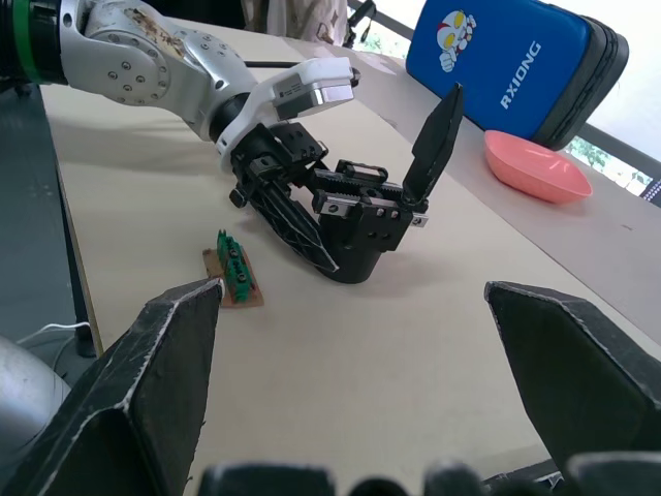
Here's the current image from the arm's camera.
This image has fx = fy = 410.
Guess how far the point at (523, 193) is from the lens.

50.7 centimeters from the camera.

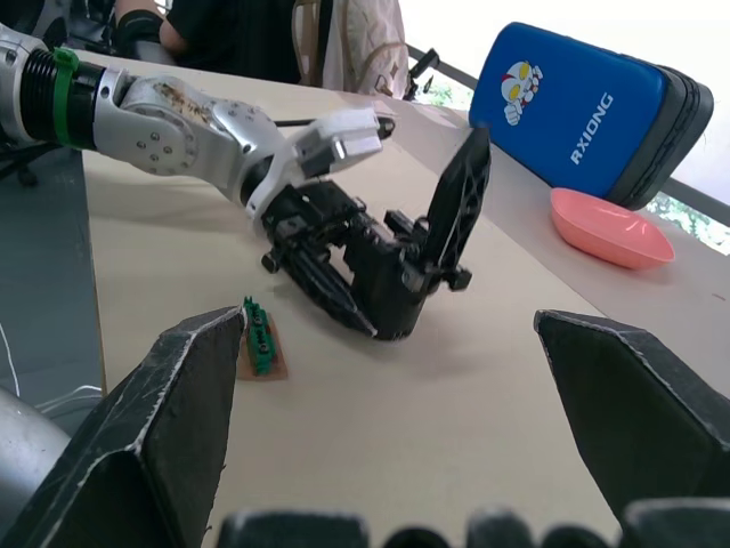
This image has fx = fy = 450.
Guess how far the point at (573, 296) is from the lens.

41.0 centimeters from the camera.

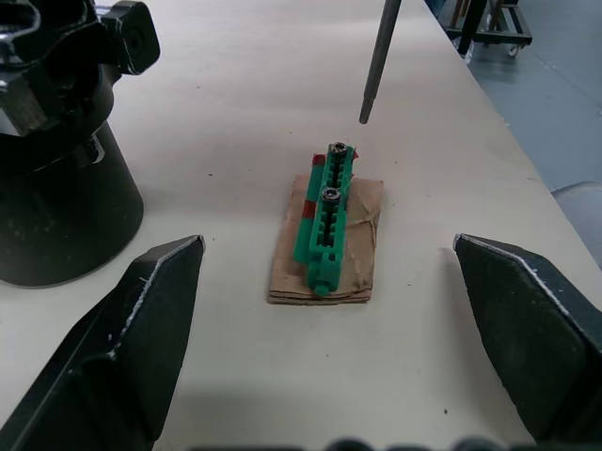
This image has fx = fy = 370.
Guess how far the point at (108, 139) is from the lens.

9.8 centimeters from the camera.

